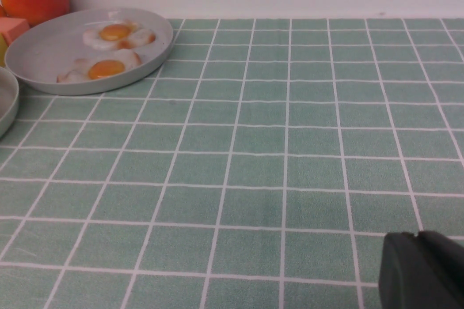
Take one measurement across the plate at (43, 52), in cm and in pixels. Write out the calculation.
Real size ~ 18.0 cm
Edges: (6, 63), (172, 40)
Apparent size = sqrt((172 - 6)**2 + (63 - 40)**2) = 168 px
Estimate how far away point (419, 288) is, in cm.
8.7
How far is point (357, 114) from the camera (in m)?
0.378
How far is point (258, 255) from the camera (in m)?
0.270
